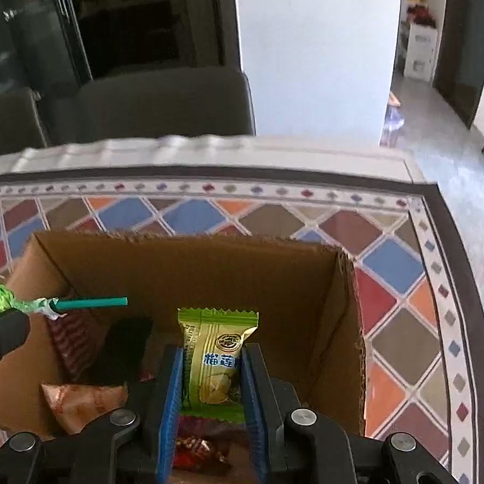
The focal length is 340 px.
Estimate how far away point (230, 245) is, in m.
0.212
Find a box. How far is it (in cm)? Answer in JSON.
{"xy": [301, 288], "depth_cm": 23.4}
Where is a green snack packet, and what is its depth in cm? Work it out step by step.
Position in the image: (213, 334)
Edge pixels: (210, 418), (218, 309)
Size in pixels = √((218 - 210)² + (418 - 309)²) = 109 px
Actual size ≈ 4.1 cm
Distance from the camera = focal length · actual size / size in pixels = 340 · 4.1 / 109 = 12.8 cm
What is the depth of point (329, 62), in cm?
103.5
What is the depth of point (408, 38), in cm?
219.6
